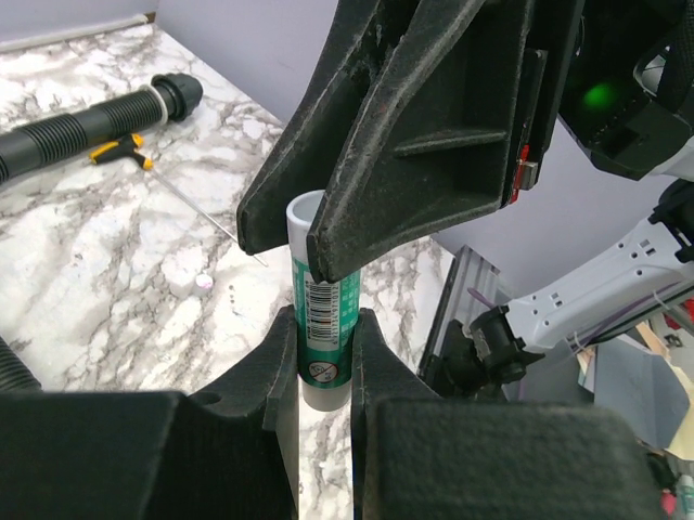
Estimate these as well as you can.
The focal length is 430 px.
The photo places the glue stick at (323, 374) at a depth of 0.131 m.
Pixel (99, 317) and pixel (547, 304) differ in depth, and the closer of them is pixel (99, 317).
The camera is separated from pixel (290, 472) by 0.085 m.
